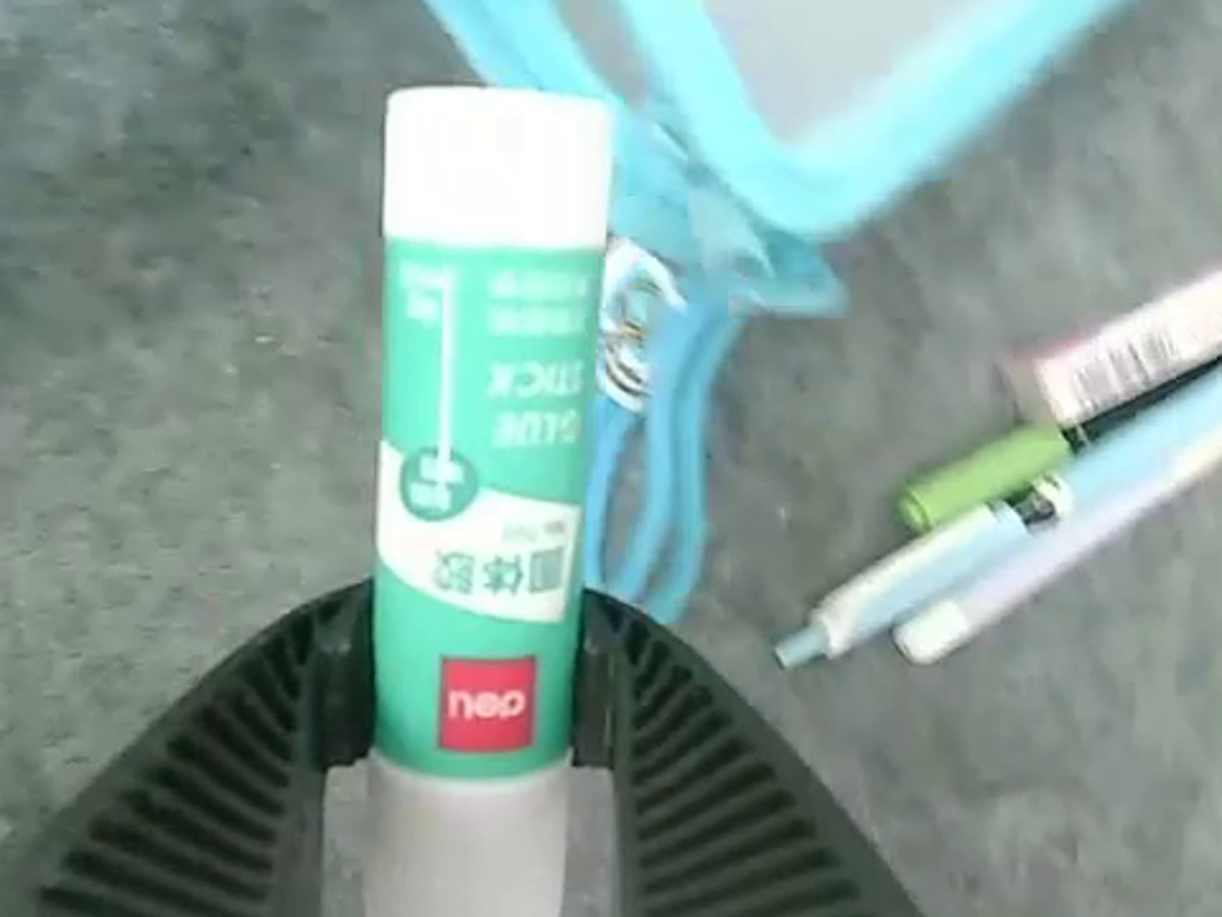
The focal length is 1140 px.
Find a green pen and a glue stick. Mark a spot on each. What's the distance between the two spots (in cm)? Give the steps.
Green pen: at (1029, 452), depth ~ 27.3 cm
Glue stick: at (492, 171), depth ~ 10.6 cm
Offset across the image ~ 12.3 cm
Depth offset = 27.3 - 10.6 = 16.7 cm
Straight-line distance = sqrt(offset across the image**2 + depth offset**2) = sqrt(12.3**2 + 16.7**2) = 20.7 cm
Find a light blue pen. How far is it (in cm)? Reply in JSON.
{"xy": [917, 574], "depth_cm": 26.6}
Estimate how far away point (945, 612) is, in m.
0.274
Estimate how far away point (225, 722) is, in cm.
10.4
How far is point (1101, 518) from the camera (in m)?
0.277
